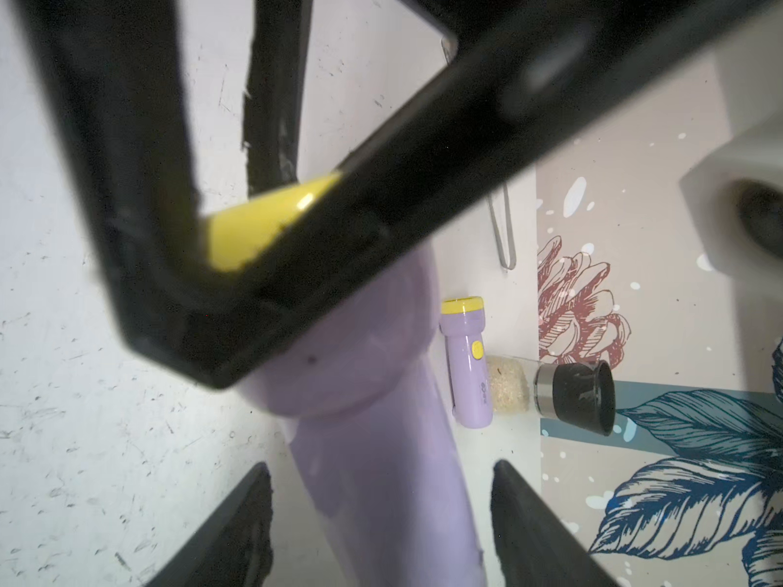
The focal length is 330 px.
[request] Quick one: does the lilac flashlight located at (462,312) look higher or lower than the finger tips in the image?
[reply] higher
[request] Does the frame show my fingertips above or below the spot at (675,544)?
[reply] above
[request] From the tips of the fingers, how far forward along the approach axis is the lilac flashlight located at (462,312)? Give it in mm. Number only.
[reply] 209
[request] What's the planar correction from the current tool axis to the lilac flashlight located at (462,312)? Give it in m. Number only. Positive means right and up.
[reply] [+0.073, -0.069]
